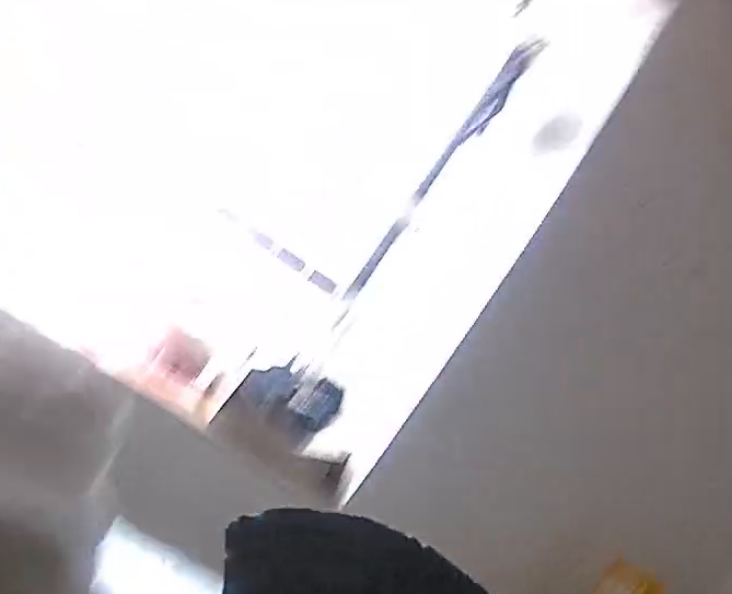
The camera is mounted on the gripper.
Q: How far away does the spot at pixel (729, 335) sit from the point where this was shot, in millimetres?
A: 2277
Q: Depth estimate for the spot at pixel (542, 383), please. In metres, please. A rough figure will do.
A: 2.10
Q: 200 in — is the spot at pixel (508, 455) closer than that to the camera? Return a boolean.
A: True
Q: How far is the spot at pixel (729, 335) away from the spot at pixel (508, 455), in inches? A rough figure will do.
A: 32
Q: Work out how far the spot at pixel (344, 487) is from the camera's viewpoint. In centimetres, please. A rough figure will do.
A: 197
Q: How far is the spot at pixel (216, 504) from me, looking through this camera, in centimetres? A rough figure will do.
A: 185
